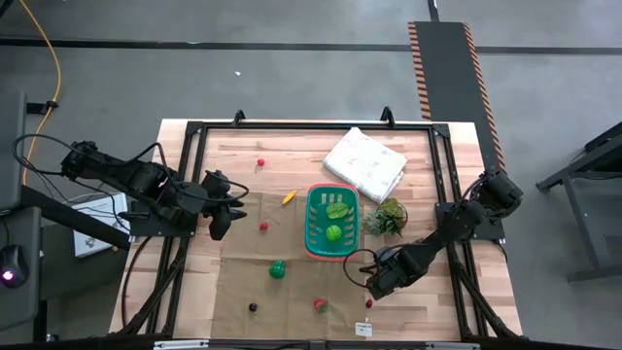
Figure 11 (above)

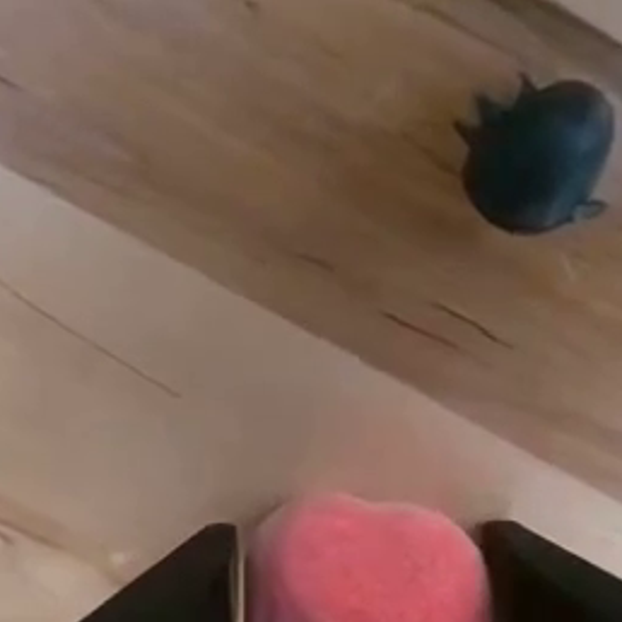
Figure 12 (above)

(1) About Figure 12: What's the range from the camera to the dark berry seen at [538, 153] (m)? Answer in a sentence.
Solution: Its depth is about 0.076 meters.
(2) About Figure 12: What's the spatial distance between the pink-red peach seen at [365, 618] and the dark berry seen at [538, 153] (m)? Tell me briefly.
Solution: About 0.054 meters, straight-line.
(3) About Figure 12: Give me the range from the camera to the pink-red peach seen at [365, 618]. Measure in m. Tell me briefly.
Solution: Depth: 0.091 meters.
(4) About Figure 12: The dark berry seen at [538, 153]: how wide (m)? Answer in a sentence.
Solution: It's about 0.014 meters across.
